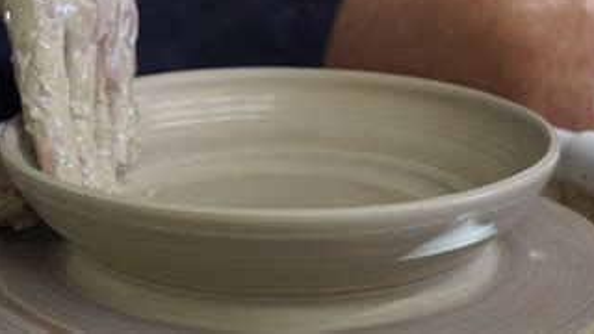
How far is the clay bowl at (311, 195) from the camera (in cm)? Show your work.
Edges: (2, 160), (557, 160)
True span ≈ 26.6 cm
Span in pixels = 557 − 2 = 555 px
Focal length ≈ 2040 px
Distance from the camera = focal length × true span / span in pixels = 2040 × 26.6 / 555 = 97.8 cm
